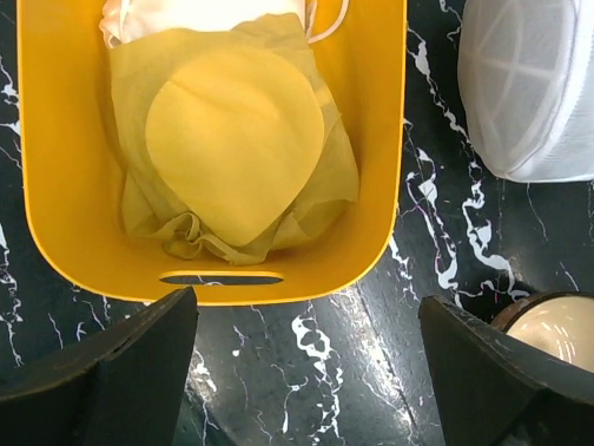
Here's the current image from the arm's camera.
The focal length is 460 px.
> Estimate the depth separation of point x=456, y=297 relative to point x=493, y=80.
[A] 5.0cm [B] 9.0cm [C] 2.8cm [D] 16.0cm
[B] 9.0cm
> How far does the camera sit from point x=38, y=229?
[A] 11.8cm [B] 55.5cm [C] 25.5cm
[C] 25.5cm
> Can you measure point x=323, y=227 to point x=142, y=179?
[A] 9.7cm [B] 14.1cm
[B] 14.1cm
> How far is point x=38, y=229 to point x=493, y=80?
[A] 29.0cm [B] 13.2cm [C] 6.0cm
[A] 29.0cm
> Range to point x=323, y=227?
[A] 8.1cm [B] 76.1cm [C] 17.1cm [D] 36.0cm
[D] 36.0cm
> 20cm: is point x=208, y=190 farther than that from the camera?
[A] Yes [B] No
[A] Yes
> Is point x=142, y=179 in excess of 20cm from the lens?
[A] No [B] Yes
[B] Yes
